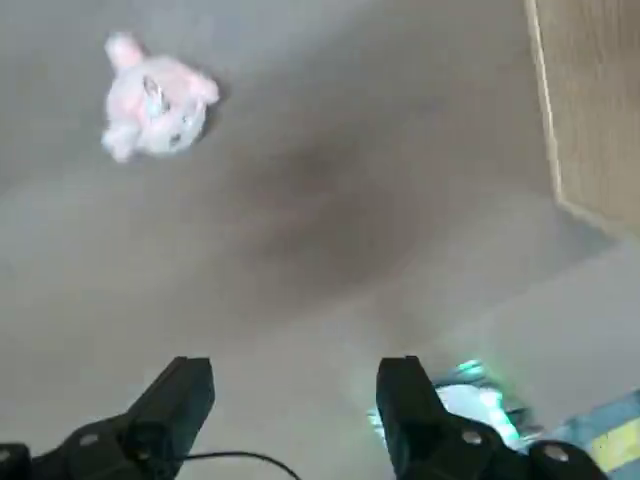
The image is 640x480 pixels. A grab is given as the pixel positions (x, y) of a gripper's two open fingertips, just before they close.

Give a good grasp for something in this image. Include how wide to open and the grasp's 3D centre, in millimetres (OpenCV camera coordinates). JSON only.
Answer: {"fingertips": [[140, 51], [174, 162]], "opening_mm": 89, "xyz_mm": [-137, -112, 321]}

